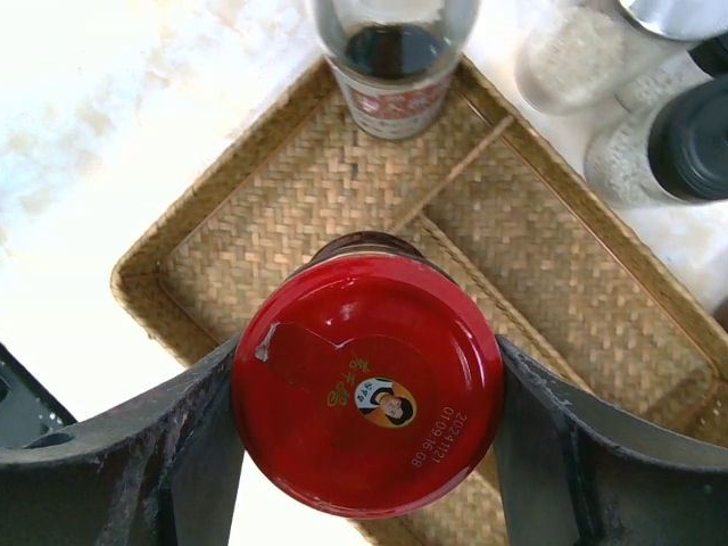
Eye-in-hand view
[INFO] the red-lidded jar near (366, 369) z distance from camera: 4 inches
